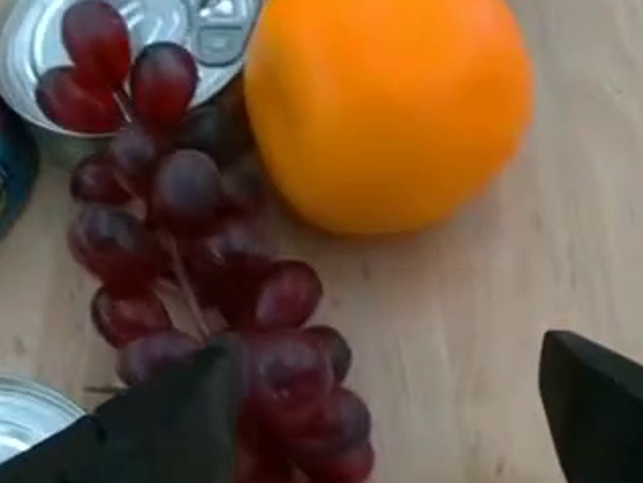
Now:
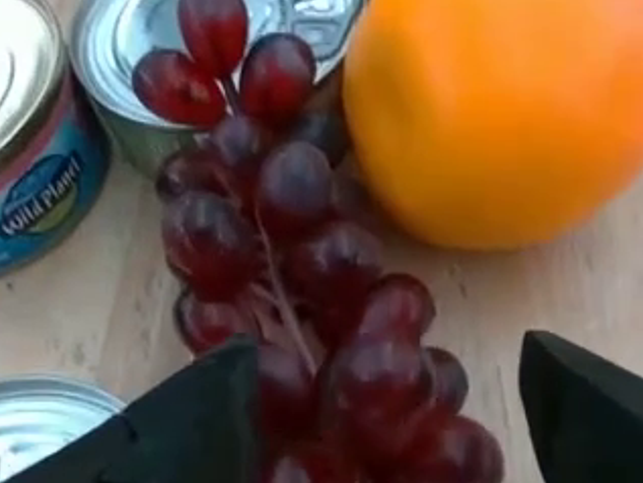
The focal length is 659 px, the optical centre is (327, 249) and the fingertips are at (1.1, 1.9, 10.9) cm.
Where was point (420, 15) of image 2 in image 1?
[304, 28]
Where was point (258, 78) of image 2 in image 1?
[146, 90]
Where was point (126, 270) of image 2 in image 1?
[58, 268]
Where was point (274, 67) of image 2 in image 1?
[159, 80]
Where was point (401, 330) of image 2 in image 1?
[291, 313]
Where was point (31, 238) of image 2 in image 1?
out of view
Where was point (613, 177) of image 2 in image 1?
[484, 167]
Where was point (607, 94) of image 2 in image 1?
[473, 97]
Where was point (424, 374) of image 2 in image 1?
[320, 355]
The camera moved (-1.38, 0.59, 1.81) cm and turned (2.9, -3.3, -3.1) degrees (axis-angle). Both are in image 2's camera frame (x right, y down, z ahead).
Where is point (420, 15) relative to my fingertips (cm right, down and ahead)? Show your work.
In image 1: (304, 28)
Lens distortion: small
Without the rotation = (304, 28) rotated by (-2.9, 3.3, 3.1) degrees = (353, 65)
Parallax in x = 353 − 420 = -67 px
Pixels from centre = 353 − 327 = 26 px
Depth = (focal length × move right − pixels from centre × move ahead) ÷ parallax = (659 × (-1.38) − 26 × 1.81) ÷ (-67) = (-909.42 − 47.06) ÷ (-67) = -956.48 ÷ (-67) = 14.3 cm
Right of the camera = (x − centre x) × depth ÷ focal length = (420 − 327) × 14.3 ÷ 659 = 2.0 cm
Down from the camera = (y − centre y) × depth ÷ focal length = (15 − 249) × 14.3 ÷ 659 = -5.1 cm
Offset = (right, down, depth) − fingertips = (2.0, -5.1, 14.3) − (1.1, 1.9, 10.9) = (0.9, -7.0, 3.4) cm
Between the fingers? no
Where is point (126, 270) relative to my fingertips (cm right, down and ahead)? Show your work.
In image 1: (58, 268)
Lens distortion: small
Without the rotation = (58, 268) rotated by (-2.9, 3.3, 3.1) degrees = (99, 287)
Parallax in x = 99 − 126 = -27 px
Pixels from centre = 99 − 327 = -228 px
Depth = (focal length × move right − pixels from centre × move ahead) ÷ parallax = (659 × (-1.38) − (-228) × 1.81) ÷ (-27) = (-909.42 − (-412.68)) ÷ (-27) = -496.74 ÷ (-27) = 18.4 cm
Right of the camera = (x − centre x) × depth ÷ focal length = (126 − 327) × 18.4 ÷ 659 = -5.6 cm
Down from the camera = (y − centre y) × depth ÷ focal length = (270 − 249) × 18.4 ÷ 659 = 0.6 cm
Offset = (right, down, depth) − fingertips = (-5.6, 0.6, 18.4) − (1.1, 1.9, 10.9) = (-6.7, -1.3, 7.5) cm
Between the fingers? no
